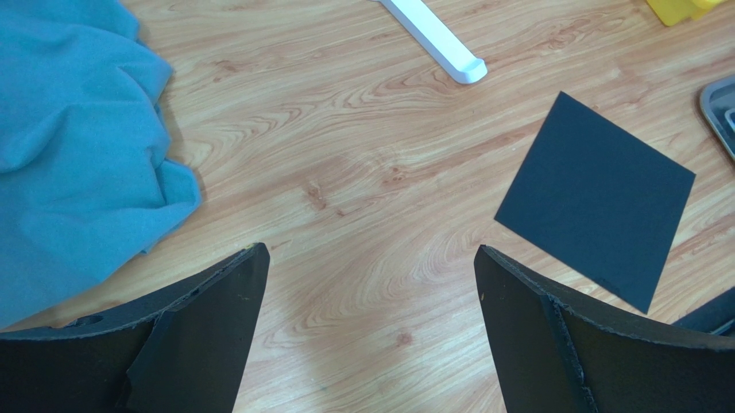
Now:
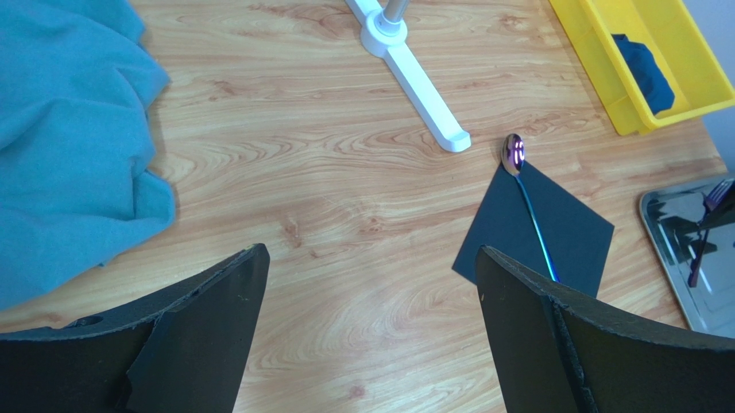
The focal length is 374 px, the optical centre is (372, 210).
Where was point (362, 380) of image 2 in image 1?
[407, 327]
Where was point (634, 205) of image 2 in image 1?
[694, 103]
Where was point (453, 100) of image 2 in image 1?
[463, 28]
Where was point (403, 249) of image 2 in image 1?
[431, 193]
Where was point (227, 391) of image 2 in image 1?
on the gripper
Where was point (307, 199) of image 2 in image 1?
[325, 161]
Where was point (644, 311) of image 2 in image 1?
[717, 219]
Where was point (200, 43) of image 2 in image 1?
[195, 27]
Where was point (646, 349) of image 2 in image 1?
on the gripper
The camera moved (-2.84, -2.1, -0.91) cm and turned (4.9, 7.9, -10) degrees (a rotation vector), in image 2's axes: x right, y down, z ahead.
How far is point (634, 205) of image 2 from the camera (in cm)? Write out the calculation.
Same point in image 1: (694, 103)
Lens distortion: small
Corrected for the turn = (694, 103) rotated by (-4.9, -7.9, 10) degrees = (619, 192)
Shift in x = 619 - 634 = -15 px
Pixels from centre = 619 - 372 = 247 px
Depth = (focal length * move right - pixels from centre * move ahead) / shift = (374 * (-2.84) - 247 * (-0.91)) / (-15) = (-1062.16 - (-224.77)) / (-15) = -837.39 / (-15) = 55.8 cm
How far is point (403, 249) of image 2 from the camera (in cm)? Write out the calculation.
Same point in image 1: (431, 193)
Lens distortion: small
Corrected for the turn = (431, 193) rotated by (-4.9, -7.9, 10) degrees = (378, 231)
Shift in x = 378 - 403 = -25 px
Pixels from centre = 378 - 372 = 6 px
Depth = (focal length * move right - pixels from centre * move ahead) / shift = (374 * (-2.84) - 6 * (-0.91)) / (-25) = (-1062.16 - (-5.46)) / (-25) = -1056.7 / (-25) = 42.3 cm
